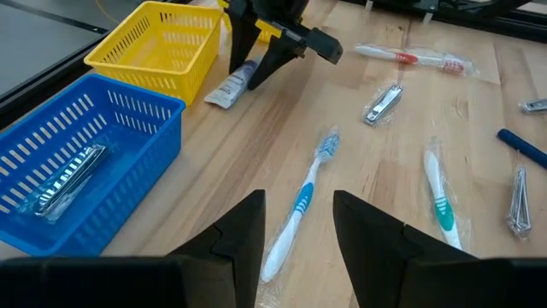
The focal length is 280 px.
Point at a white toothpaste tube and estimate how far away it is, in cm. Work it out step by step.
Position in the image: (225, 95)
Opposite edges: (229, 75), (244, 91)
Size in pixels = √((244 − 229)² + (91 − 75)²) = 22 px
Real size ≈ 2.7 cm
Depth = focal length × real size / size in pixels = 280 × 2.7 / 22 = 34.4 cm
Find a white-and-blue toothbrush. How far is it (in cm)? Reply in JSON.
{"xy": [327, 148], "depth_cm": 28.5}
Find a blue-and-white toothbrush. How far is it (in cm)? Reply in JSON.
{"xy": [443, 209], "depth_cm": 24.6}
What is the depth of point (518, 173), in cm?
27.6
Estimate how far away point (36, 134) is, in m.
0.234
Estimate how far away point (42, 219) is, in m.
0.230
